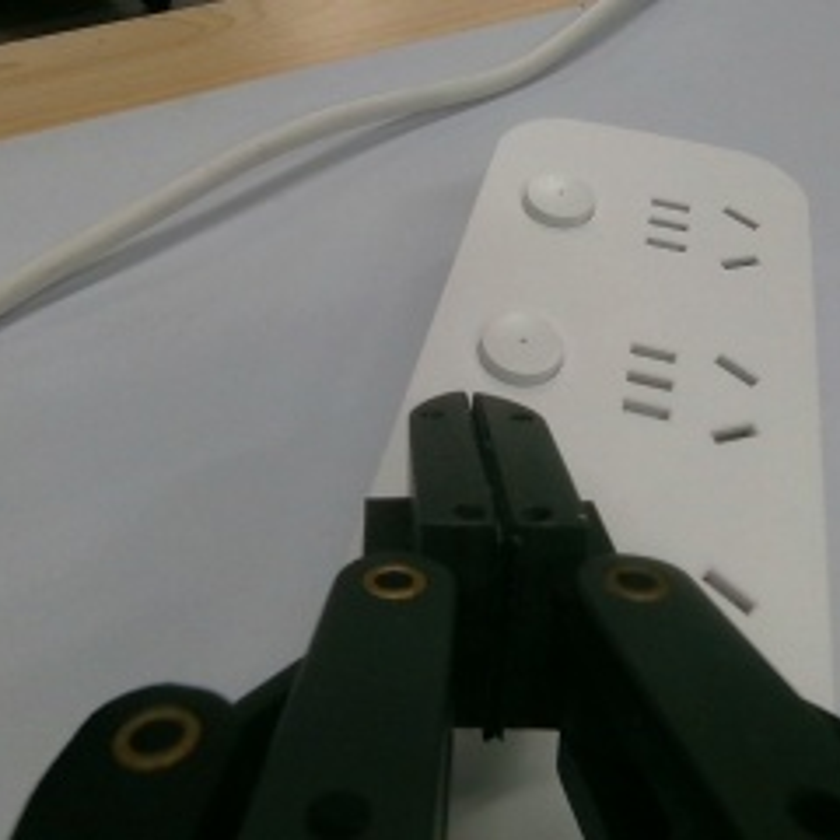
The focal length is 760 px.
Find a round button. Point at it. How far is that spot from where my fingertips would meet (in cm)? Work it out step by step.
Where the fingertips would meet: at (457, 470), depth ≈ 11.4 cm
Round button: at (519, 341), depth ≈ 13.0 cm
Ahead = object depth - fingertip depth = 13.0 - 11.4 = 1.6 cm
Right of the fingertips ≈ 1.2 cm
Down from the fingertips ≈ -2.1 cm
Distance = √(ahead² + right² + down²) = √(1.6² + 1.2² + (-2.1)²) = 2.9 cm
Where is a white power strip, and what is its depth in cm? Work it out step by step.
Position in the image: (624, 309)
Edge pixels: (443, 305), (820, 444)
Span in the image = √((820 - 443)² + (444 - 305)²) = 402 px
True span ≈ 6.7 cm
Distance = focal length × true span / span in the image = 760 × 6.7 / 402 = 12.7 cm
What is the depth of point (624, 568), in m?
0.073
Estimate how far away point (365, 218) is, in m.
0.197
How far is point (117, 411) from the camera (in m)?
0.159
